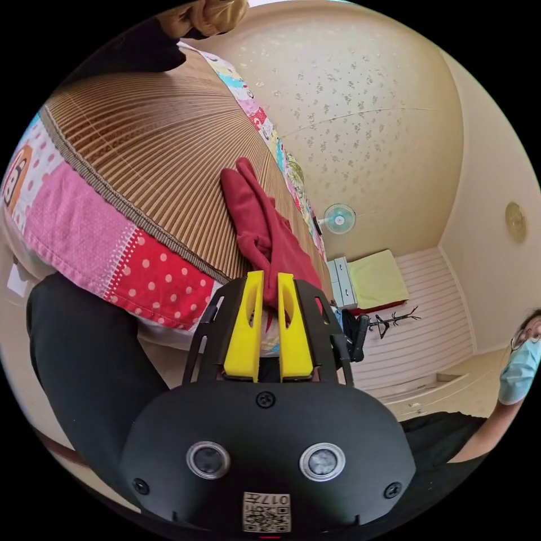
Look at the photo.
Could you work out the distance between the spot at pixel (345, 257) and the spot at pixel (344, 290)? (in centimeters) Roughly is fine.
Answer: approximately 74 cm
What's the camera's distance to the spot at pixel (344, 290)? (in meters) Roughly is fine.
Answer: approximately 2.71 m
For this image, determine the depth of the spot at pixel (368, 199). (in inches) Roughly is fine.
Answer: approximately 76 in
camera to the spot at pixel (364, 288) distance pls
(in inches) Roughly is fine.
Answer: approximately 106 in
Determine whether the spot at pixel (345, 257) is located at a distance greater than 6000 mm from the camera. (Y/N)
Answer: N
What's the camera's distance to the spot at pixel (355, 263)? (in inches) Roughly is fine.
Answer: approximately 116 in
